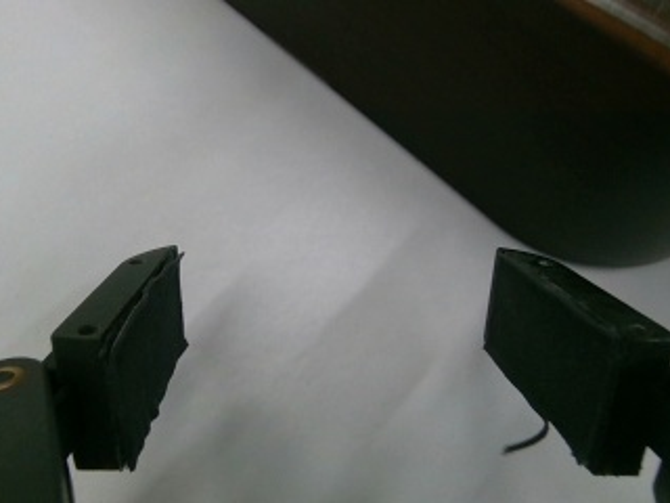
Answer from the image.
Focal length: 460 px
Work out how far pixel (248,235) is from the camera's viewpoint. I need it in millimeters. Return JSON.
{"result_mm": 129}
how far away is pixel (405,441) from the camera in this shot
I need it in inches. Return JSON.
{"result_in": 4.5}
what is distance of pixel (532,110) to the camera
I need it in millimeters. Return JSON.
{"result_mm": 102}
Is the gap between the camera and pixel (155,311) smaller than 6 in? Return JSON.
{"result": true}
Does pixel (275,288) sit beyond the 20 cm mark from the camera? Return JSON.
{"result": false}
